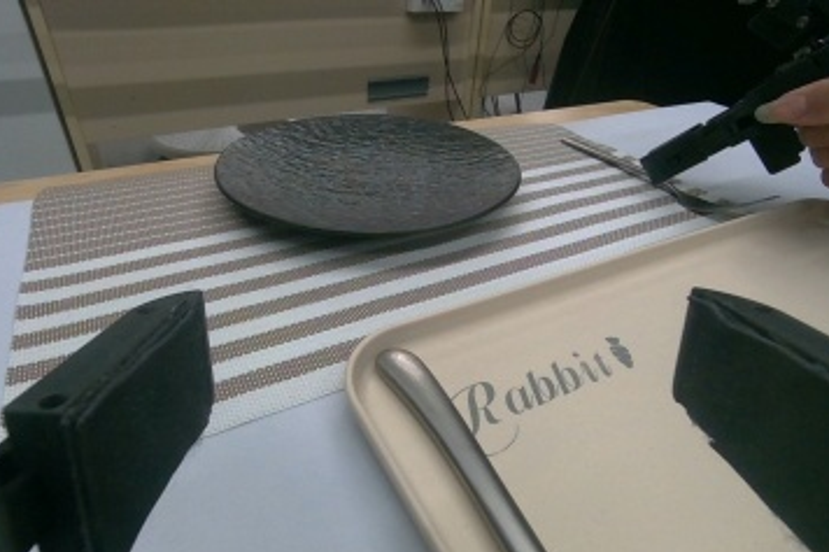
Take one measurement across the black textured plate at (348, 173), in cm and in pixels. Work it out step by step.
True span: about 19.7 cm
Edge pixels: (215, 174), (520, 174)
Span in the image = 520 - 215 = 305 px
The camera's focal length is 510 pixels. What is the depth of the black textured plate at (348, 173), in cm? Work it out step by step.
Depth = focal length * true span / span in the image = 510 * 19.7 / 305 = 32.9 cm
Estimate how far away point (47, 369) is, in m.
0.207
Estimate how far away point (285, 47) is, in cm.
131.8
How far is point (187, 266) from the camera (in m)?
0.275
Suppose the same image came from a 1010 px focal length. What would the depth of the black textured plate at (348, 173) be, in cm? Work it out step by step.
Depth = focal length * true span / span in the image = 1010 * 19.7 / 305 = 65.2 cm
